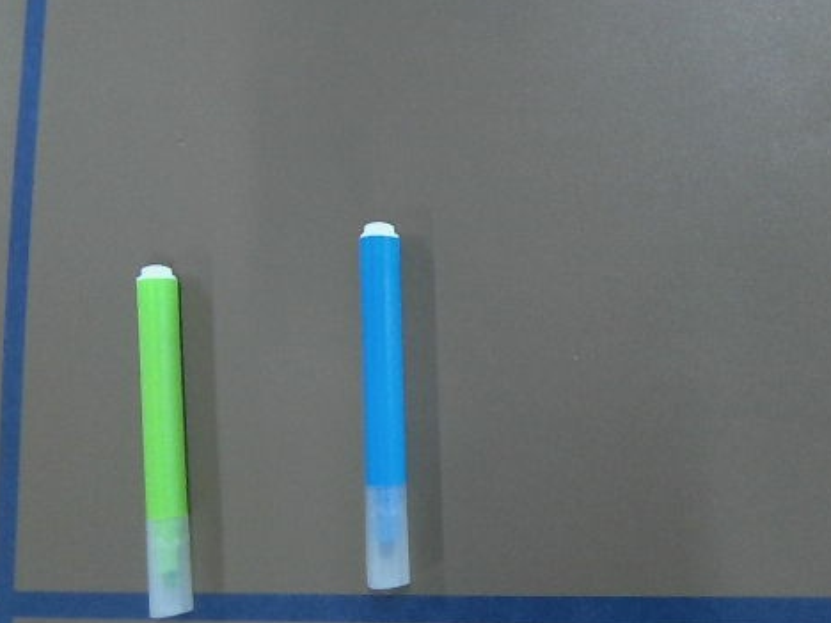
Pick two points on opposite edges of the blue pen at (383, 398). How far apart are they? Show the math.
Actual span ≈ 13.4 cm
Endpoints: (380, 222), (388, 588)
Span in the image = √((388 - 380)² + (588 - 222)²) = 366 px
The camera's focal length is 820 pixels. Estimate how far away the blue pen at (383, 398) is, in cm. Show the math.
Distance from the camera = focal length × actual span / span in the image = 820 × 13.4 / 366 = 30.0 cm
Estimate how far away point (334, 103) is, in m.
0.340
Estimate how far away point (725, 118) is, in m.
0.311
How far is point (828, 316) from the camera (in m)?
0.293
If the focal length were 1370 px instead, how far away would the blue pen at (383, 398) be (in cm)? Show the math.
Distance from the camera = focal length × actual span / span in the image = 1370 × 13.4 / 366 = 50.2 cm
